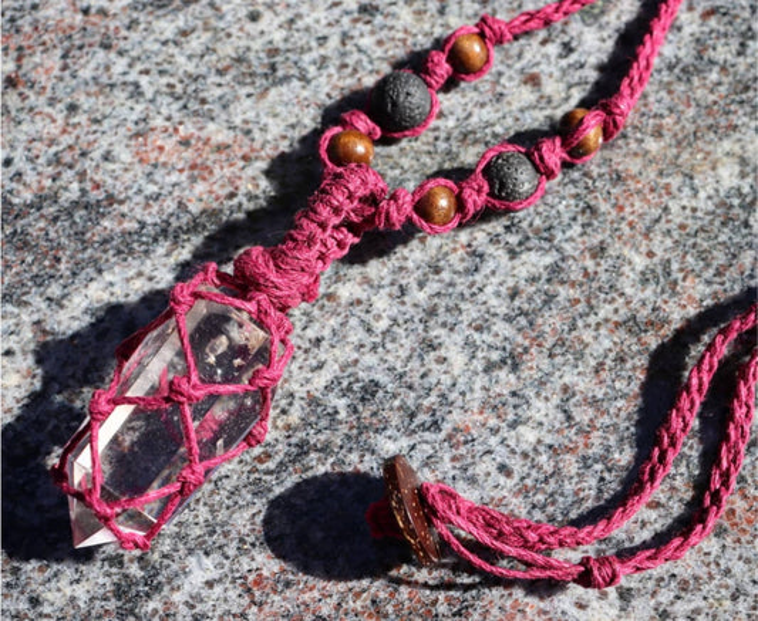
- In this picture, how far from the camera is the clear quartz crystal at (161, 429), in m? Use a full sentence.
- Looking through the camera, the clear quartz crystal at (161, 429) is about 0.171 m away.
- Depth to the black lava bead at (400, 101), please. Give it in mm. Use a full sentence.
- Along the camera's viewing axis, the black lava bead at (400, 101) is 185 mm out.
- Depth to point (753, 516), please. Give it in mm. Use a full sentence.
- From where the picture was taken, point (753, 516) is about 181 mm away.
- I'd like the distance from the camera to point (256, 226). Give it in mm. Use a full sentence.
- In this image, the depth of point (256, 226) is roughly 190 mm.
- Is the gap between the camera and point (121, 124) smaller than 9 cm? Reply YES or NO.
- NO
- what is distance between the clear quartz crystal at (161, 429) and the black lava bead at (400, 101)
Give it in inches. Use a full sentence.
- A straight line from the clear quartz crystal at (161, 429) to the black lava bead at (400, 101) would be 2.2 in long.
